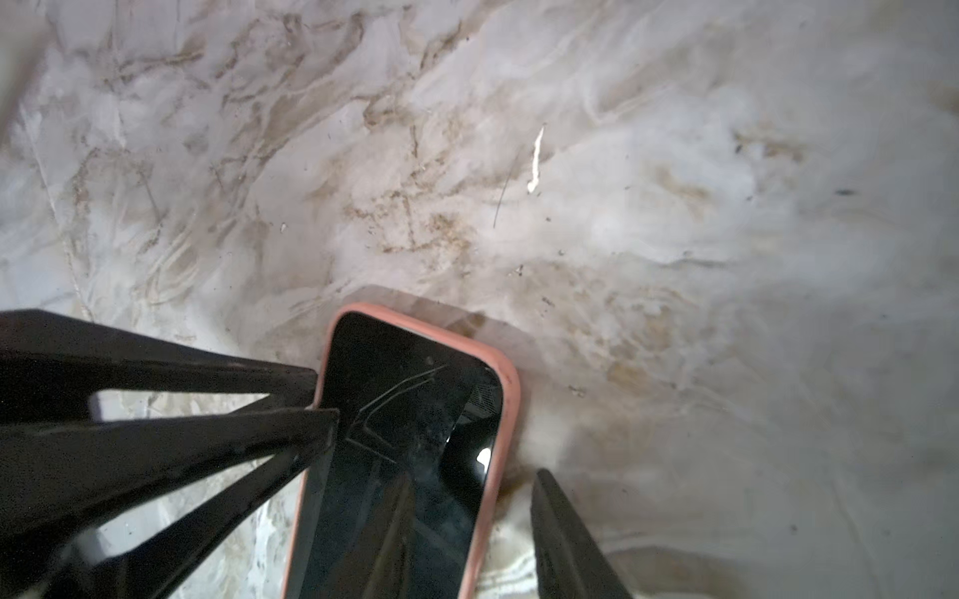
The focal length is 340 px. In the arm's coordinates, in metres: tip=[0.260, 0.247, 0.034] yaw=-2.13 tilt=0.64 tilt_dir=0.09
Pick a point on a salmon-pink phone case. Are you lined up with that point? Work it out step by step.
Salmon-pink phone case: pixel (511, 395)
Where the gripper would land if lowered vertically: (480, 476)
Gap right in the picture ~ 0.010 m
Gap up in the picture ~ 0.024 m
Picture right, in the arm's axes = (cos(yaw), sin(yaw)) = (cos(-2.13), sin(-2.13)) = (-0.531, -0.848)
Picture up, in the arm's axes = (-sin(yaw), cos(yaw)) = (0.848, -0.531)
Move = gap right * picture right + gap up * picture up = 0.010 * (-0.531, -0.848) + 0.024 * (0.848, -0.531) = (0.015, -0.021) m
Target = tip + move = (0.260, 0.247) + (0.015, -0.021) = (0.275, 0.226) m
Distance to move = sqrt(0.015**2 + (-0.021)**2) = 0.026 m
Lined up (within 0.02 m)? 0.026 >= 0.02, so no
